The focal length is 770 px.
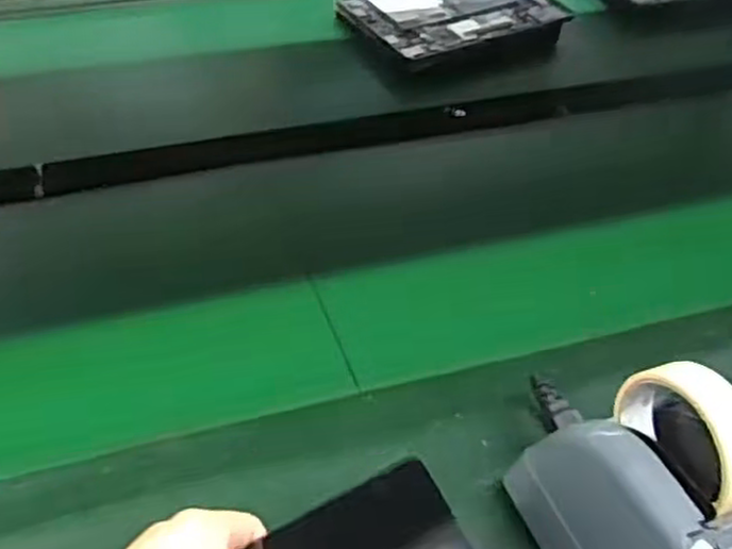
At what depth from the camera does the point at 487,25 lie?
0.987 meters

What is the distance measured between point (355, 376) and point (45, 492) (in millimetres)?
242

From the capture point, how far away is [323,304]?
2.156ft

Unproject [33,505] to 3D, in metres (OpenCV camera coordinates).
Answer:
(-0.219, 0.153, 0.489)

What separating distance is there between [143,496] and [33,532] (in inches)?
2.79

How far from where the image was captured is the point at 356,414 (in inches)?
22.60

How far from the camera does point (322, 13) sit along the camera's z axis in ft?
3.286

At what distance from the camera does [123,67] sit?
1031 mm

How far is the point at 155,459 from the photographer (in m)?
0.516

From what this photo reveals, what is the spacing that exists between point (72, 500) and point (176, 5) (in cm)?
72.1

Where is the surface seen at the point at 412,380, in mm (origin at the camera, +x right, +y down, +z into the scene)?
(36, 86, 610)

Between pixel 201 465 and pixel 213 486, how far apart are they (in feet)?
0.056

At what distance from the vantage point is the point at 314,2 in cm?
100.8

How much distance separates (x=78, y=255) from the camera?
34.29 inches

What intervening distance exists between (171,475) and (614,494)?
0.931 feet

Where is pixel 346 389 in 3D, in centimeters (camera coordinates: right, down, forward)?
(-1.7, 9.2, 60.1)

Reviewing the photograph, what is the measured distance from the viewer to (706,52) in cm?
138.1
